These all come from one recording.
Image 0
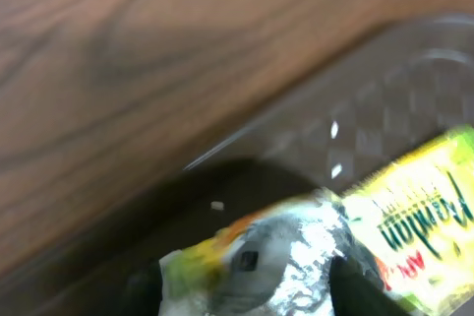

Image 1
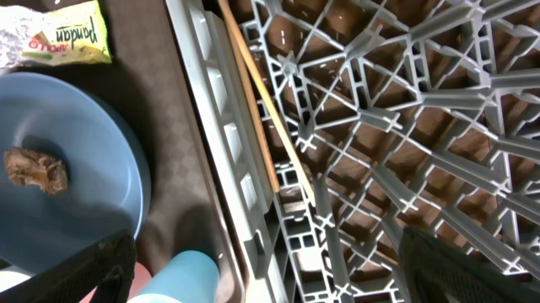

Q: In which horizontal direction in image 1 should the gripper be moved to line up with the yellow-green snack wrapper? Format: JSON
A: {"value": "left"}
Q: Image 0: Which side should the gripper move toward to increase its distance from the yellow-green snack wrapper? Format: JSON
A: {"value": "left"}
